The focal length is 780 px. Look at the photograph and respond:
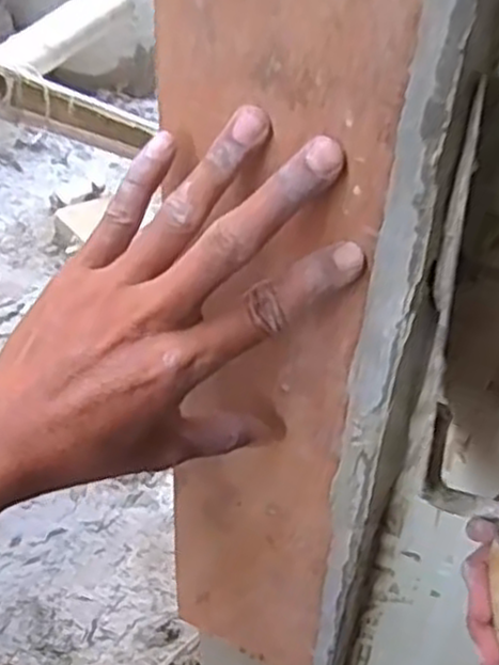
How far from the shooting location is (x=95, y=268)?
1.137ft

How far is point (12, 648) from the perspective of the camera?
3.318 ft

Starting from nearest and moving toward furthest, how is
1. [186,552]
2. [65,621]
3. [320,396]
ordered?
1. [320,396]
2. [186,552]
3. [65,621]

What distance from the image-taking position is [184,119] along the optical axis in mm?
355

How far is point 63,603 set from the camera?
1076 millimetres

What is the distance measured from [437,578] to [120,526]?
0.809m

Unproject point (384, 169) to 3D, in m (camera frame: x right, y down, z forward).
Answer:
(0.051, -0.061, 0.321)

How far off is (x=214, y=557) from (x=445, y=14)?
1.150 ft

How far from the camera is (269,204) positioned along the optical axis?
1.042ft

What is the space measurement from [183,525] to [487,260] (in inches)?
10.52

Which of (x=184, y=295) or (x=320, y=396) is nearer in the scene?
(x=184, y=295)

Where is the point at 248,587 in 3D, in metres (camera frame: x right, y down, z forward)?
(-0.001, 0.171, 0.505)

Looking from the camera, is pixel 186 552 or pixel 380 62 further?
pixel 186 552

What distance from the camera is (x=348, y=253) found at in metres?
0.340

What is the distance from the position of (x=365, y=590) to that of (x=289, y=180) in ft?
0.968

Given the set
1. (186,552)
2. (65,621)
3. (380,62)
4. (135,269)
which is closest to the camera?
(380,62)

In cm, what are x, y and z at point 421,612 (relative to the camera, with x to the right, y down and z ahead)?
(10.8, 17.7, 47.8)

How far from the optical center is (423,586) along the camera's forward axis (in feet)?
1.530

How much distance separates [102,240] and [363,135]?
11.6 cm

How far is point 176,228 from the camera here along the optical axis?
0.332m

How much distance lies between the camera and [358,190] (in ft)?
1.086

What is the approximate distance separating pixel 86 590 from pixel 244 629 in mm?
631

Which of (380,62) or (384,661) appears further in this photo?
(384,661)
